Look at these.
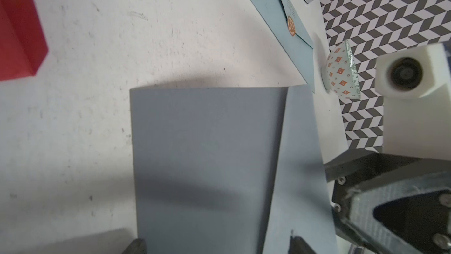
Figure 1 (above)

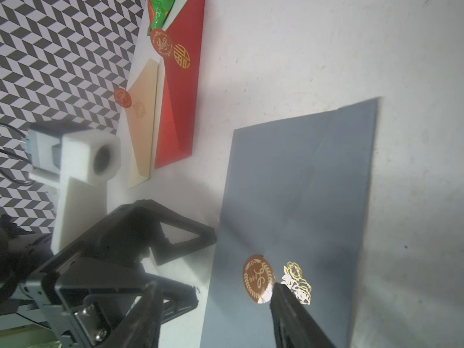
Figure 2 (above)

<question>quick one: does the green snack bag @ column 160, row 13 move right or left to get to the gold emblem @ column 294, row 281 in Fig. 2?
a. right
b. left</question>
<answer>a. right</answer>
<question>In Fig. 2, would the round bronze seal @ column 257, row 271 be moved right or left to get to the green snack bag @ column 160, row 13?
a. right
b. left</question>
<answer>b. left</answer>
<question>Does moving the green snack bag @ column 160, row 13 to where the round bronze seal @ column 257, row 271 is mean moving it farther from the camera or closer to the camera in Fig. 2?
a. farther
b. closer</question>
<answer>b. closer</answer>
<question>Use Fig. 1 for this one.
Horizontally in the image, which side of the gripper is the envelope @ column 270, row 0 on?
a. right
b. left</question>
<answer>a. right</answer>
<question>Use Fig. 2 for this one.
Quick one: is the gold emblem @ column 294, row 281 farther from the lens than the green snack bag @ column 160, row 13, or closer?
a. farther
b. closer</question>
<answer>b. closer</answer>
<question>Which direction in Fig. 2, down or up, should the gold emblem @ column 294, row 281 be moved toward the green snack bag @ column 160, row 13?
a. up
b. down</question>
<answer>a. up</answer>
